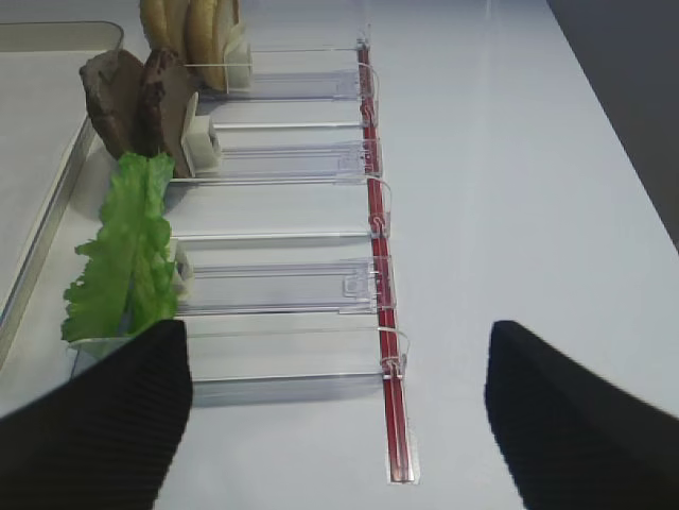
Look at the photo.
I need the actual distance from the red strip at (381, 276) to the lettuce at (127, 250), not the on-screen one.
158 mm
I need the actual distance from point (119, 92) to the meat patties at (132, 100), not the on-screen one.
13 mm
I need the actual distance from point (309, 217) to point (149, 138), not the on-screen one.
120 mm
